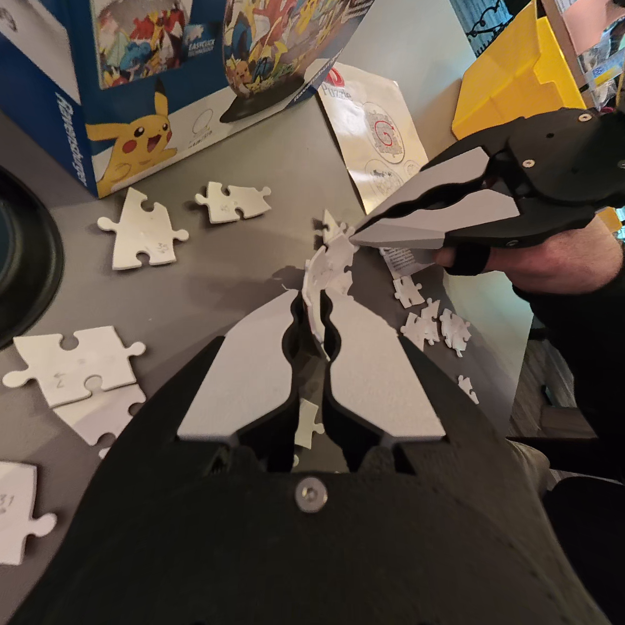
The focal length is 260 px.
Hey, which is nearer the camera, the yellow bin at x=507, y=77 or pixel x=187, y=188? pixel x=187, y=188
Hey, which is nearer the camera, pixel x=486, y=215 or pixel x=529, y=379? pixel x=486, y=215
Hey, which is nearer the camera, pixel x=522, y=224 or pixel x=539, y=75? pixel x=522, y=224
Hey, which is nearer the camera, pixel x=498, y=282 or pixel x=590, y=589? pixel x=590, y=589
